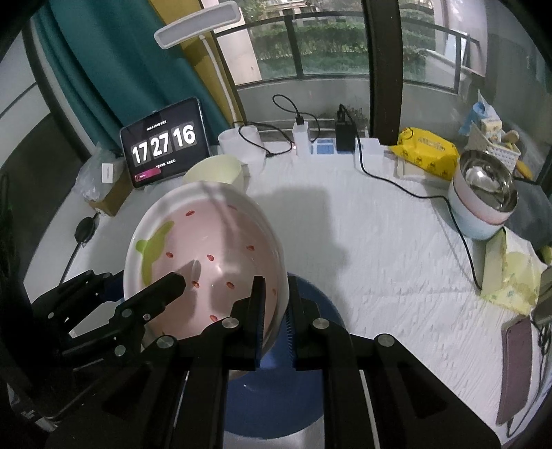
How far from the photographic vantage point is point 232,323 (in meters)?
0.077

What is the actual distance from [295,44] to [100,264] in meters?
1.981

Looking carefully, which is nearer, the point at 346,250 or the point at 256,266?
the point at 256,266

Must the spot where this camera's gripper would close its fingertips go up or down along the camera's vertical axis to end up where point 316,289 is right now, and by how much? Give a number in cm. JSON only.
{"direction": "down", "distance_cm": 2.1}

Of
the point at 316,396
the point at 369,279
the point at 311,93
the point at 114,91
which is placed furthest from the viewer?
the point at 311,93

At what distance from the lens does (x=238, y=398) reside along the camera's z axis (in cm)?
18.9

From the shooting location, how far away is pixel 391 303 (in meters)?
0.225

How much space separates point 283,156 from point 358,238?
0.252 meters

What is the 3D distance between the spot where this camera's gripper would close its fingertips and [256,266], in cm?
2.3

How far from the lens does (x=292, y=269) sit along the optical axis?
28.8 centimetres

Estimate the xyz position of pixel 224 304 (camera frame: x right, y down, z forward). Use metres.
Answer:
(-0.039, 0.063, 0.158)

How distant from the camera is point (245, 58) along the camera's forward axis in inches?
59.68

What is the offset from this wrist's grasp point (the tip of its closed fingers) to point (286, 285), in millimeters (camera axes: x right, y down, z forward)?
(5, -10, -37)

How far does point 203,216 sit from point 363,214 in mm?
257

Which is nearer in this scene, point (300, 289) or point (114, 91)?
point (300, 289)

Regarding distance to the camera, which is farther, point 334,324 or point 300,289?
point 300,289

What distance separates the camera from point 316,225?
324 mm

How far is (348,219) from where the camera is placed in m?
0.316

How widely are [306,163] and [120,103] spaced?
54.0 cm

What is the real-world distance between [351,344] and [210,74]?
18.94 inches

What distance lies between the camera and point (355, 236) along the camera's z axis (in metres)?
0.296

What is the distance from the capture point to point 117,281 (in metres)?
0.123

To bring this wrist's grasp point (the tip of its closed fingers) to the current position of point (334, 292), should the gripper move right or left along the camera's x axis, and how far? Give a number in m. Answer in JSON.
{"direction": "right", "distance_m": 0.077}

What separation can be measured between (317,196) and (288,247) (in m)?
0.109

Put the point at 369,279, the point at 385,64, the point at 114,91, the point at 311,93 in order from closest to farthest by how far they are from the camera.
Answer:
the point at 369,279 → the point at 385,64 → the point at 114,91 → the point at 311,93

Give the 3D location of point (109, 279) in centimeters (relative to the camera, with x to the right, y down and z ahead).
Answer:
(-12.3, 4.0, 12.1)

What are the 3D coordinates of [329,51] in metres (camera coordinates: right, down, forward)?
(0.484, -1.479, 1.315)
